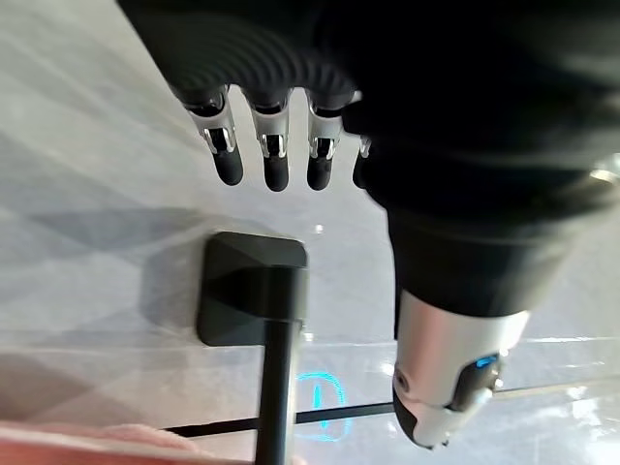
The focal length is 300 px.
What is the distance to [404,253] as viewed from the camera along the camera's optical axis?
0.072m

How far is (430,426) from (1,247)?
194 millimetres

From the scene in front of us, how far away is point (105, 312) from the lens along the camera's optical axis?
0.154 meters

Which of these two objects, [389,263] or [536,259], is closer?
[536,259]

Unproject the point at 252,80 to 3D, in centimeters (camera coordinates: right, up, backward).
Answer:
(-1.5, 4.1, -7.2)

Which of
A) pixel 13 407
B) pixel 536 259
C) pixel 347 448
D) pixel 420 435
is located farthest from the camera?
pixel 347 448

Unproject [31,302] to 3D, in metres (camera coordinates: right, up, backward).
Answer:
(-0.133, -0.024, -0.141)

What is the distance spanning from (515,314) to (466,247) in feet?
0.077

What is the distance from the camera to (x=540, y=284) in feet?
0.215

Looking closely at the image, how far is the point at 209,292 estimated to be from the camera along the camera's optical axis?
17.3 centimetres

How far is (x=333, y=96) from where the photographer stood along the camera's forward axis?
0.304 feet

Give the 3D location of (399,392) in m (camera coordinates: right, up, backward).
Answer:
(0.028, -0.047, -0.101)

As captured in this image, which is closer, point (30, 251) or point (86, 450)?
point (86, 450)

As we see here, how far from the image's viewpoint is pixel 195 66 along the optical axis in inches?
2.75

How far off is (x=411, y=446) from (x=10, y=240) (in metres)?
0.288

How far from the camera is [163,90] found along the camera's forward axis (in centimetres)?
17.0

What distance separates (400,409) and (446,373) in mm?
29

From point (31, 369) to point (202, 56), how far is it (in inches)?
6.40

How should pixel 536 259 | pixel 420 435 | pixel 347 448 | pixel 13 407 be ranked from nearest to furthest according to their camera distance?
pixel 536 259 < pixel 420 435 < pixel 13 407 < pixel 347 448

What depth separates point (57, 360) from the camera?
0.475 feet

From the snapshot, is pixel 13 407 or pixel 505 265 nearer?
pixel 505 265

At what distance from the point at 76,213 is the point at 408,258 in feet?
0.531

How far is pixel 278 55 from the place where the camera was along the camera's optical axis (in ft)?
0.206
